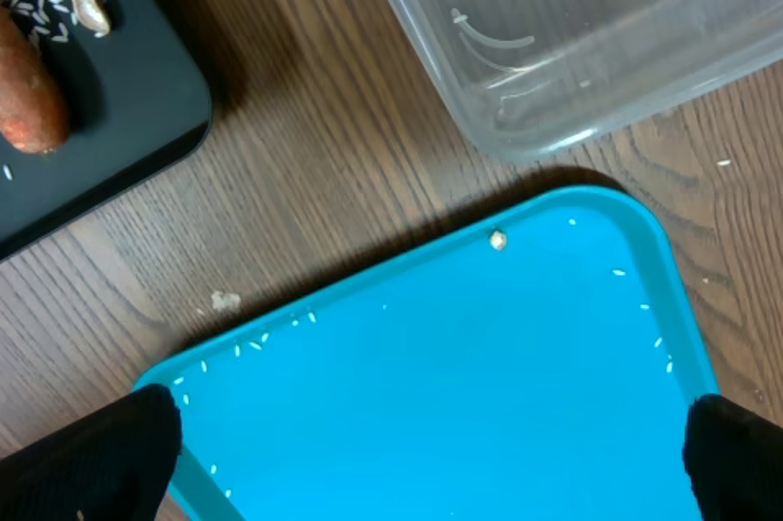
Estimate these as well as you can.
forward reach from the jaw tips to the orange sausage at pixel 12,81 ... 14.8 cm
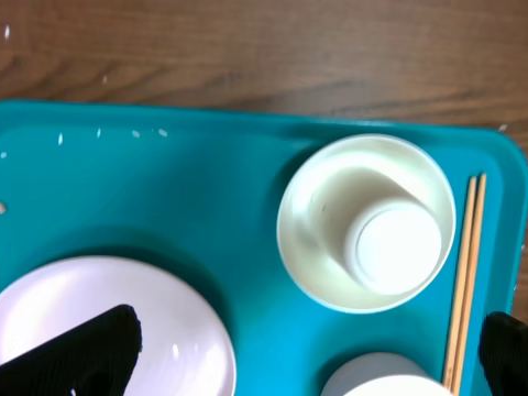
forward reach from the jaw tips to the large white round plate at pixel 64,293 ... 13.3 cm
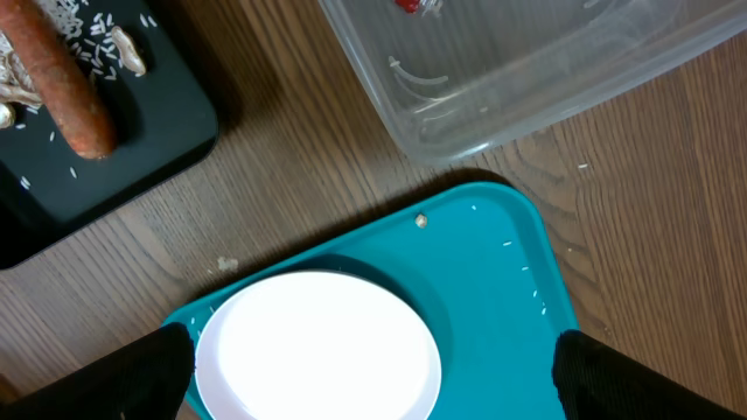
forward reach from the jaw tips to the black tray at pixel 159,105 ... 17.3 cm
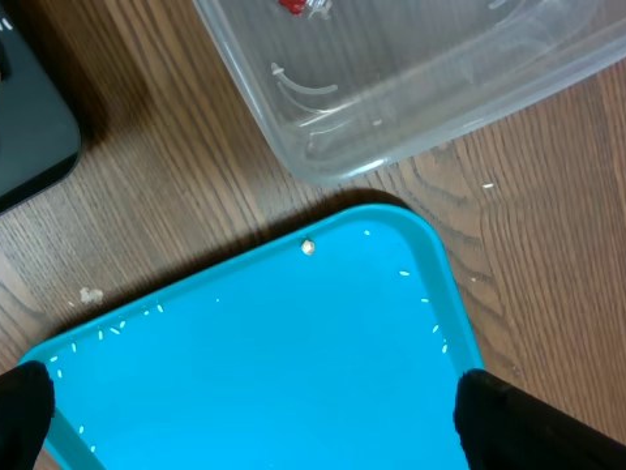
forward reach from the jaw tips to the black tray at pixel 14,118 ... 17.3 cm
